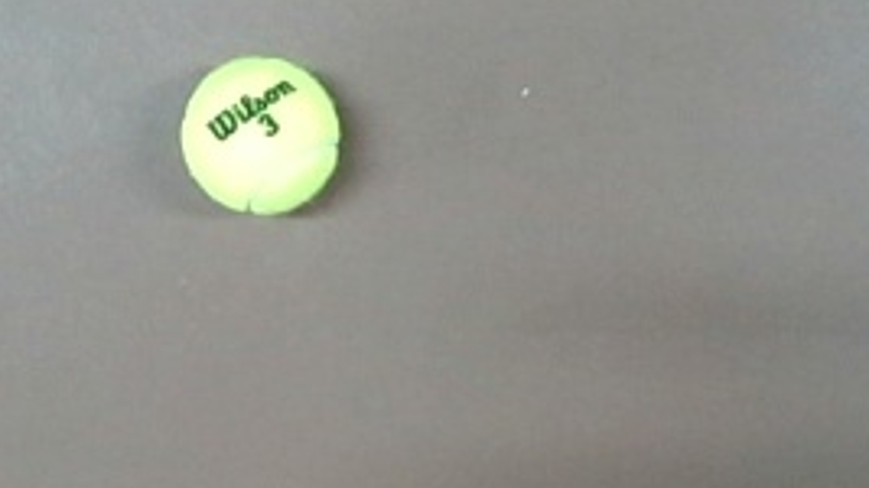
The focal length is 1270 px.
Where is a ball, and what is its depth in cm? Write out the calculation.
Location: (265, 118)
Opposite edges: (183, 136), (340, 136)
Span in pixels = 340 − 183 = 157 px
Real span ≈ 6.6 cm
Depth = focal length × real span ÷ span in pixels = 1270 × 6.6 ÷ 157 = 53.4 cm
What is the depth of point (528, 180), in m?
0.594
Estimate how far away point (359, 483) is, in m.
0.615
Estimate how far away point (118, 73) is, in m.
0.583
